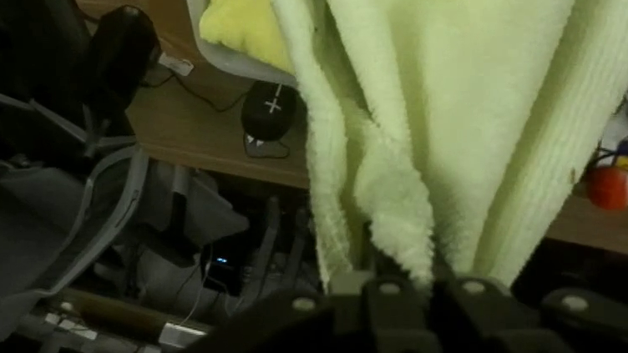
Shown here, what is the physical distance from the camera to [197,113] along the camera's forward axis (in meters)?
1.29

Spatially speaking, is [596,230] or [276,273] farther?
[276,273]

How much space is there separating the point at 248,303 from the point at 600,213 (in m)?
2.11

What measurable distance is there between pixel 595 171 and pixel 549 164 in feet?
3.40

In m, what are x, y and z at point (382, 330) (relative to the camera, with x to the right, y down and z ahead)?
(0.012, 0.027, 0.108)

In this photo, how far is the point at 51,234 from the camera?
254.1 cm

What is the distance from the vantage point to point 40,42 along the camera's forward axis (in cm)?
240.1

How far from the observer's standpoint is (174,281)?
3103 millimetres

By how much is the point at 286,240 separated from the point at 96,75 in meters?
2.27

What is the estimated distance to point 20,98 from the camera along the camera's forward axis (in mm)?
2723

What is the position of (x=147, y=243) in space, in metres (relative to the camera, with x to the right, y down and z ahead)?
(-0.517, 0.207, 1.874)

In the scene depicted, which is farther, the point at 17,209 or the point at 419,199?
the point at 17,209

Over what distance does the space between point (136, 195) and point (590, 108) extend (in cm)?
185.7

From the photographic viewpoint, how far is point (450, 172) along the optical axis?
157 mm

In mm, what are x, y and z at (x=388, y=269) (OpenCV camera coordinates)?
(17, 21, 140)

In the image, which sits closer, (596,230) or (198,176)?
(596,230)

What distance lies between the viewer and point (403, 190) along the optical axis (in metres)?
0.15

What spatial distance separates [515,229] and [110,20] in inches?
41.02

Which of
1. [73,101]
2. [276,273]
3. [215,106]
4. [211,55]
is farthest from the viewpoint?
[276,273]

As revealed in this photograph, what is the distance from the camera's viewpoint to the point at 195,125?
4.345ft

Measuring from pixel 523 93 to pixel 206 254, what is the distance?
2761 millimetres

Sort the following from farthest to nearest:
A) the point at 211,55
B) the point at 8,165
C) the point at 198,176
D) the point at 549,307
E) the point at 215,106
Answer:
the point at 8,165 > the point at 198,176 > the point at 215,106 > the point at 211,55 > the point at 549,307

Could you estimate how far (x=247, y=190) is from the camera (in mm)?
2950
